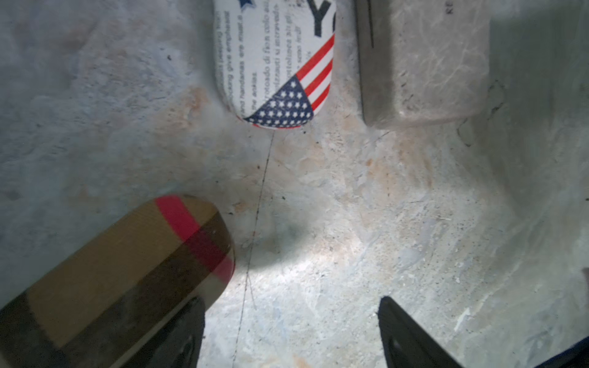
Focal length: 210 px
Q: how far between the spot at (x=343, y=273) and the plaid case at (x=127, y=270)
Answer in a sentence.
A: The vector from the spot at (x=343, y=273) to the plaid case at (x=127, y=270) has a length of 5.0 in.
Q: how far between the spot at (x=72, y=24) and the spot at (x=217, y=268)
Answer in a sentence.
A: The vector from the spot at (x=72, y=24) to the spot at (x=217, y=268) has a length of 5.5 in.
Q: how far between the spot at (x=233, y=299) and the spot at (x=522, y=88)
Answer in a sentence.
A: The vector from the spot at (x=233, y=299) to the spot at (x=522, y=88) has a length of 10.5 in.
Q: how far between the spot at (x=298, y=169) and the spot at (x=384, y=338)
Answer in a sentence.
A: The vector from the spot at (x=298, y=169) to the spot at (x=384, y=338) has a length of 3.7 in.
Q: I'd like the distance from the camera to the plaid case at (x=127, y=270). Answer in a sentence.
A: The depth of the plaid case at (x=127, y=270) is 3.8 in.
